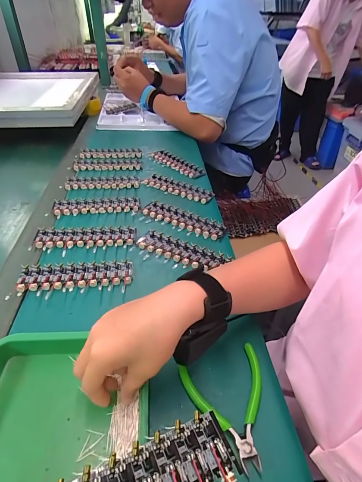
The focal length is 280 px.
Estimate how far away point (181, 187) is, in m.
0.607
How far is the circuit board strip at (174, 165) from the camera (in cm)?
70.3
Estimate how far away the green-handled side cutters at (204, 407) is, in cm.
28.8
